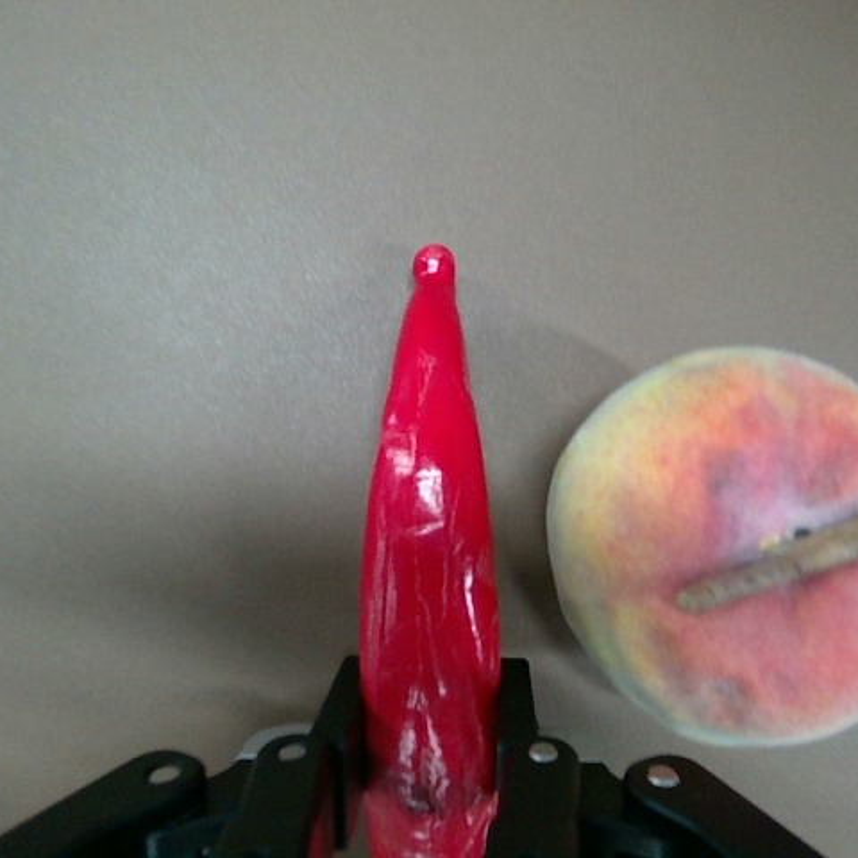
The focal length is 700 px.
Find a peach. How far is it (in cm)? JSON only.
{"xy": [728, 451], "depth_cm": 12.1}
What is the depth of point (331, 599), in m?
0.17
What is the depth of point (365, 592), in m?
0.13
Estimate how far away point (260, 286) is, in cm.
16.5
